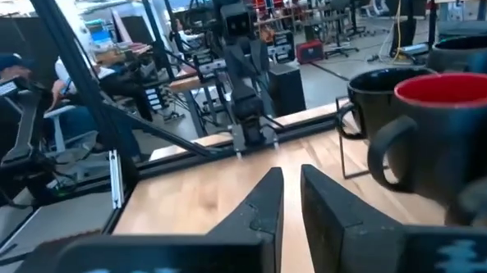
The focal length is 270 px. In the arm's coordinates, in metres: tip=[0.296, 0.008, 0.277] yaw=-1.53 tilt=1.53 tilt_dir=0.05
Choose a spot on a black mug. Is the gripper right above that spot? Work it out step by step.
Black mug: pixel (455, 107)
Going straight down, the gripper lands: below the picture
Gap right in the picture: about 0.135 m
Gap up in the picture: about 0.105 m
Picture right, in the arm's axes = (cos(yaw), sin(yaw)) = (cos(-1.53), sin(-1.53)) = (0.041, -0.999)
Picture up, in the arm's axes = (-sin(yaw), cos(yaw)) = (0.999, 0.041)
Move = gap right * picture right + gap up * picture up = 0.135 * (0.041, -0.999) + 0.105 * (0.999, 0.041) = (0.110, -0.131) m
Goal = tip + move = (0.296, 0.008) + (0.110, -0.131) = (0.406, -0.123) m
Length of the move = sqrt(0.110^2 + (-0.131)^2) = 0.171 m
Lined up (within 0.02 m)? 0.171 >= 0.02, so no
